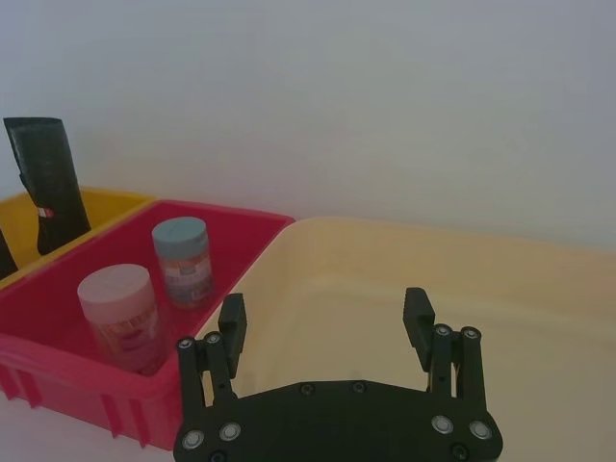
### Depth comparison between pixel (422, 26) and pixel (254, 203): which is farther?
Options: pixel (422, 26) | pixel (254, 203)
pixel (254, 203)

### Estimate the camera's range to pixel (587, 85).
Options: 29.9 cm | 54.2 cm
29.9 cm

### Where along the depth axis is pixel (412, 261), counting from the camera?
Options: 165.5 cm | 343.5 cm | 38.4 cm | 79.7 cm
38.4 cm

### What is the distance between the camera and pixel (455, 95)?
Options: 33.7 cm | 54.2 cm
33.7 cm

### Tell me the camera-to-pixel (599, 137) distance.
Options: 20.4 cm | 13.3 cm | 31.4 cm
31.4 cm

